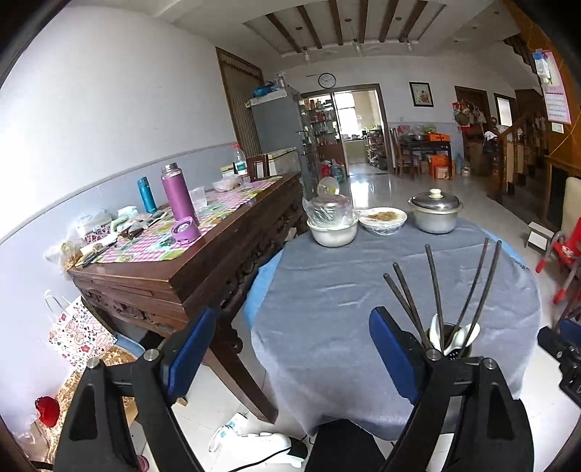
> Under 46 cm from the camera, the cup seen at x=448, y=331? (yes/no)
yes
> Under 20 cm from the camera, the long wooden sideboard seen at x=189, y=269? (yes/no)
no
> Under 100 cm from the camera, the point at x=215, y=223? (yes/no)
yes
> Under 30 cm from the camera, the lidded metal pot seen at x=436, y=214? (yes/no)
no
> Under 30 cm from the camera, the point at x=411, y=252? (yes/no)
no
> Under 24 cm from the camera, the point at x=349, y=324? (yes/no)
no
